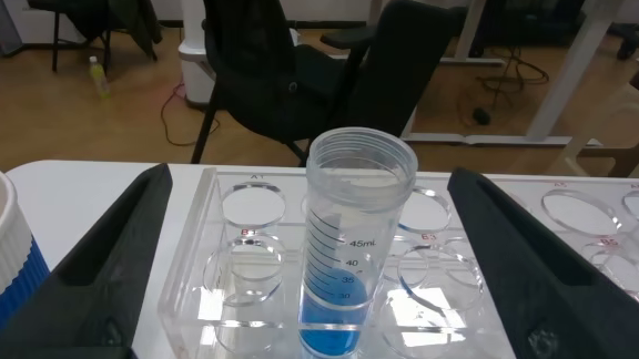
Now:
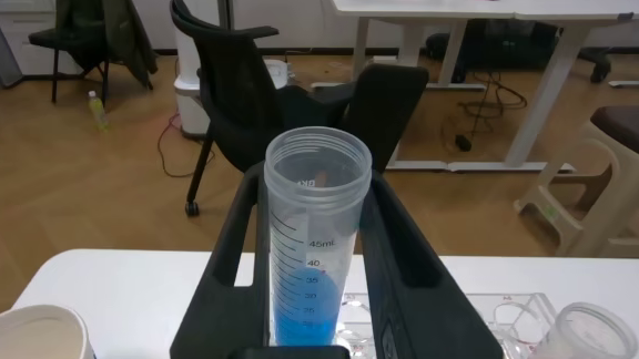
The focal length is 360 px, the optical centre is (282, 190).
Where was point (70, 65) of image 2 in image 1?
[71, 33]
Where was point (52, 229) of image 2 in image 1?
hidden
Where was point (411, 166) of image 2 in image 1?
[426, 138]
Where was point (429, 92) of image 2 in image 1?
[445, 67]
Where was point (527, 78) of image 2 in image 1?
[549, 53]
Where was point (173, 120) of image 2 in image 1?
[177, 89]
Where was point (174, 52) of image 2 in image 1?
[180, 23]
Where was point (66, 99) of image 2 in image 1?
[66, 68]
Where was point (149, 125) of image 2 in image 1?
[152, 94]
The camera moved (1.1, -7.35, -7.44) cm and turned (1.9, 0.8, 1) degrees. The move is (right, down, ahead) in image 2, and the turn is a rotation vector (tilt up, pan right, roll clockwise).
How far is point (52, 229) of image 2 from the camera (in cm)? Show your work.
Same point in image 1: hidden, so can't triangulate
Depth: about 138.6 cm
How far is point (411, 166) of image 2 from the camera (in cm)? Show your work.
Same point in image 1: (426, 138)
Lens distortion: small
Corrected for the turn = (426, 138) rotated by (-1.9, -0.8, -1) degrees = (419, 148)
Shift in y = 148 - 166 = -18 px
Pixels from centre = 148 - 190 = -42 px
Depth = (focal length * move down - pixels from centre * move ahead) / shift = (360 * (-7.35) - (-42) * (-7.44)) / (-18) = (-2646 - 312.48) / (-18) = -2958.48 / (-18) = 164.4 cm
